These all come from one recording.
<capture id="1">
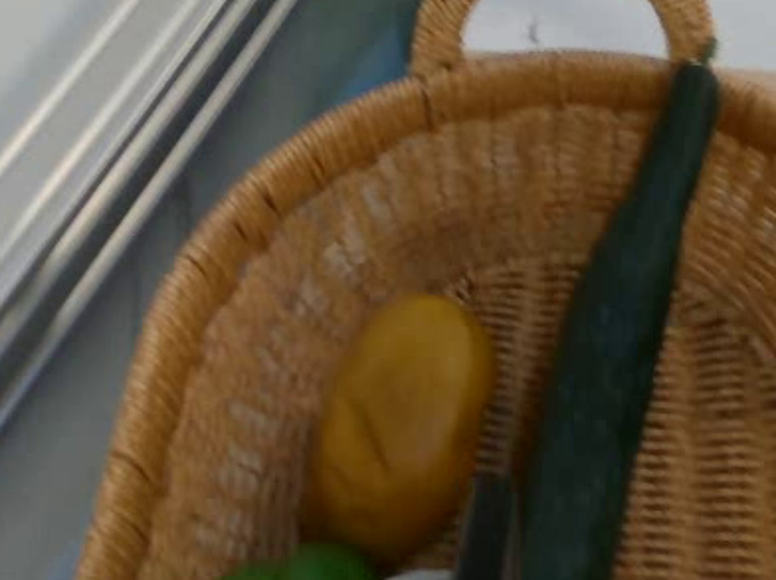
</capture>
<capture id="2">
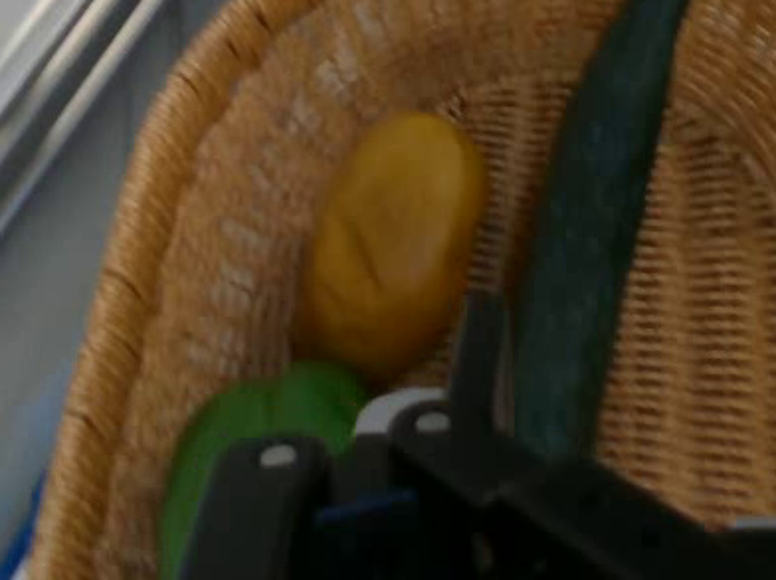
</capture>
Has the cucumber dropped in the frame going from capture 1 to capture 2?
No.

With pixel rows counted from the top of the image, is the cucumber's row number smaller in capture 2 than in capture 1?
Yes.

